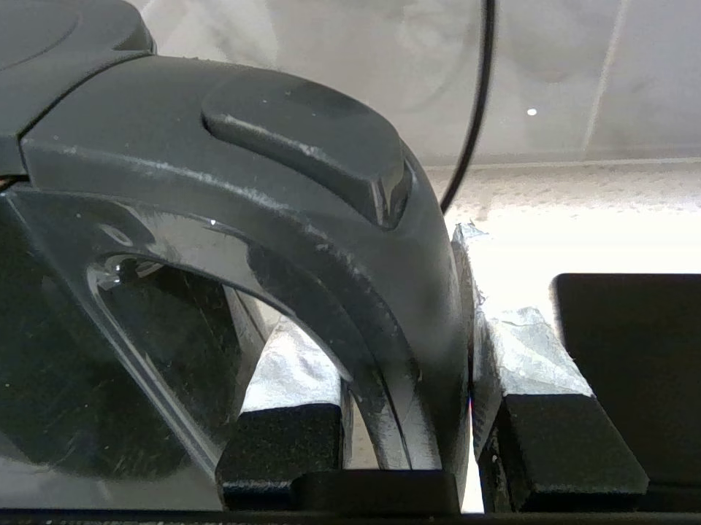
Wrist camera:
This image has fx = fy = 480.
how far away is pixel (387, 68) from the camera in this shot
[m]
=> That's 0.307 m.
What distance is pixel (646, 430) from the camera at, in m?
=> The camera is 0.262 m from pixel (646, 430).
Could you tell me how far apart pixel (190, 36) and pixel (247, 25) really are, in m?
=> They're about 0.039 m apart.
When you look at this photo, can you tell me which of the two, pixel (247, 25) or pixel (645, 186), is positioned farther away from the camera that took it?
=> Pixel (645, 186) lies farther out.
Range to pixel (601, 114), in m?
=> It's roughly 0.312 m from the lens.
